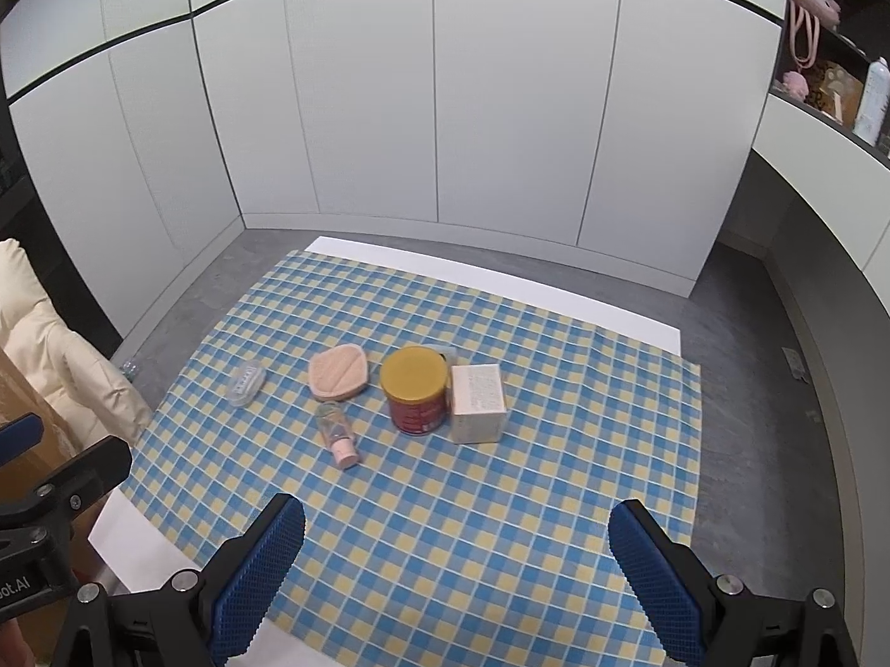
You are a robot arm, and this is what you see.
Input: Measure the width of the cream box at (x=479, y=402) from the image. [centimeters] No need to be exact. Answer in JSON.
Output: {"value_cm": 4}
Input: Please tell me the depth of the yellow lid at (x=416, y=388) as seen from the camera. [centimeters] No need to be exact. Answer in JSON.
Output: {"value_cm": 31}
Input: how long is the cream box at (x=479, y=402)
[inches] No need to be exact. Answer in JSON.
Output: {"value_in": 3}
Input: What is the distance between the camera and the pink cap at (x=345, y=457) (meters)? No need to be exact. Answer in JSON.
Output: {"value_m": 0.32}
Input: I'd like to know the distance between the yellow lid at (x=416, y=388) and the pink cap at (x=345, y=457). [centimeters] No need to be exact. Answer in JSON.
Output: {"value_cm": 9}
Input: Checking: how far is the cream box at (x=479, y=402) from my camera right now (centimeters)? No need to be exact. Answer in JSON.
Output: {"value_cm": 32}
